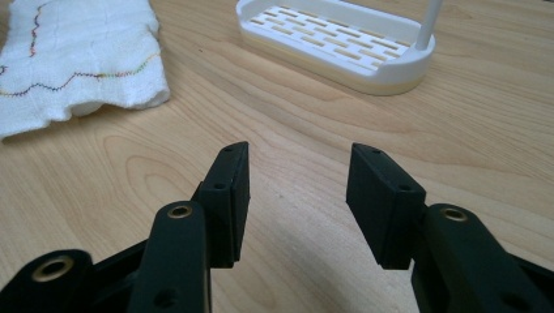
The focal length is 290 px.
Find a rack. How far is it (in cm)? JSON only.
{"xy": [336, 43], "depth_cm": 22.2}
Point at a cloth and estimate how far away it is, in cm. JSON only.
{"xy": [72, 55], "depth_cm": 20.8}
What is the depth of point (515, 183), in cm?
14.6
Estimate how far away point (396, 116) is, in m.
0.18
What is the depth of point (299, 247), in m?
0.14
